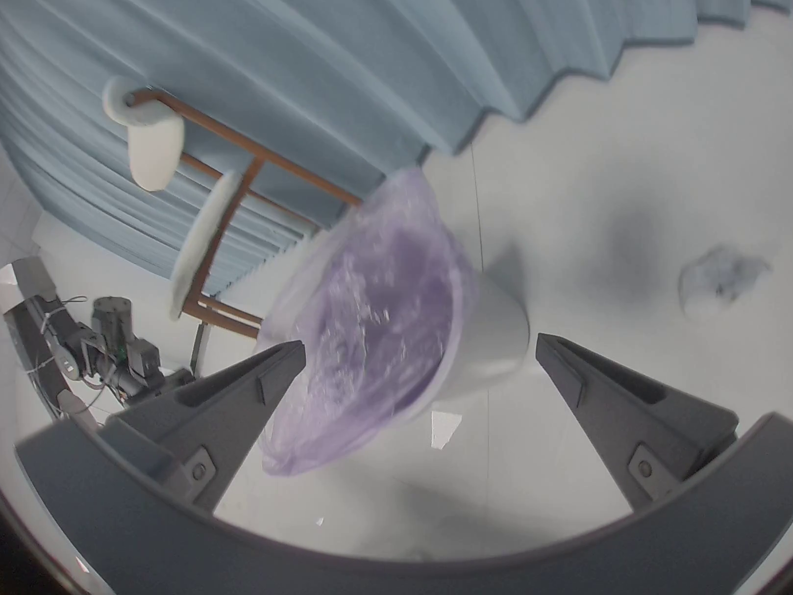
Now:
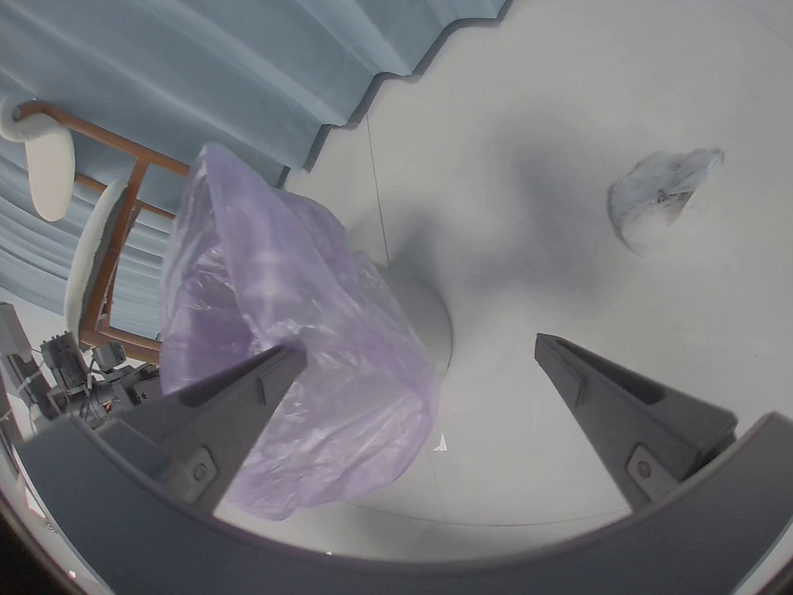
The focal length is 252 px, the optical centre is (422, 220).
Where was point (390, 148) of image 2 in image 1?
[496, 185]
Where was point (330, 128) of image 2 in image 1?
[432, 150]
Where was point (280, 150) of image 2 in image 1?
[386, 163]
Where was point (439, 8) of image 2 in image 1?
[554, 57]
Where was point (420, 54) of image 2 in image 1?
[532, 99]
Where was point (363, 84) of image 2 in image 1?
[471, 117]
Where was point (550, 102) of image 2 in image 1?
[647, 176]
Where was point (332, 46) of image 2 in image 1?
[449, 79]
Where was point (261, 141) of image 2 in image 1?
[372, 155]
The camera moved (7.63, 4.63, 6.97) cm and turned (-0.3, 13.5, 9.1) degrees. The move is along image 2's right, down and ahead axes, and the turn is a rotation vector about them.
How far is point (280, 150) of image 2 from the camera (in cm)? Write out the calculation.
Same point in image 1: (386, 163)
Lens distortion: too large to triangulate
Depth by eye ≈ 54.9 cm
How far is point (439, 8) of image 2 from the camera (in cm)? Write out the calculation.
Same point in image 1: (554, 57)
Lens distortion: too large to triangulate
Depth by eye ≈ 42.4 cm
